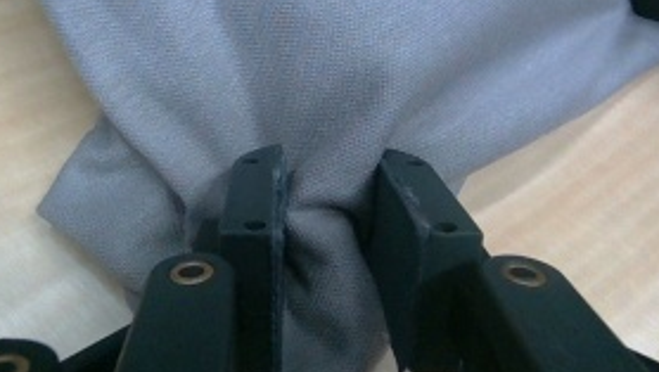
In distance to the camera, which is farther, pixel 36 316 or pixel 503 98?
pixel 503 98

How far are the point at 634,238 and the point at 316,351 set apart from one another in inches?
3.46

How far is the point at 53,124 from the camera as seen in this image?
0.118 m

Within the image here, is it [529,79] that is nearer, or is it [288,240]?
[288,240]

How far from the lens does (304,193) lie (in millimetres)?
95

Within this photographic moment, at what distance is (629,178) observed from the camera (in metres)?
0.140

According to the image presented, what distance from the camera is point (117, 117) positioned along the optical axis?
0.306 ft

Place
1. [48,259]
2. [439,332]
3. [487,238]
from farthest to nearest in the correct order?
1. [487,238]
2. [48,259]
3. [439,332]

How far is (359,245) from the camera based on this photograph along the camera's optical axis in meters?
0.097

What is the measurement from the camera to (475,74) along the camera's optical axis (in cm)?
11.7

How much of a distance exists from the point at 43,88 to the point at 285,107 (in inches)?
2.70

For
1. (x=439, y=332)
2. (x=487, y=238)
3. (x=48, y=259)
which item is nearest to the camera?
(x=439, y=332)

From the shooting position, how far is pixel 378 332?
9.2 cm

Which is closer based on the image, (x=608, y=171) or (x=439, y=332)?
(x=439, y=332)

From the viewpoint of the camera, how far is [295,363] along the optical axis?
8.7cm

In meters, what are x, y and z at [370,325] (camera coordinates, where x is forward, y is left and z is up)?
(0.091, -0.007, -0.024)

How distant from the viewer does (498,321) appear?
65 millimetres

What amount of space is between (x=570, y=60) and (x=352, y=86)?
2.93 inches

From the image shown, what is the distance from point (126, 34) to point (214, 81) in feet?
0.064

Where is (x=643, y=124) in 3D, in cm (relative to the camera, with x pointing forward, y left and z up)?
(15.1, -8.7, 1.7)

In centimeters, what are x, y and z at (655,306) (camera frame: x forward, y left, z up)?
(12.3, -7.3, -2.7)

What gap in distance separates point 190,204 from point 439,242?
1.78 inches
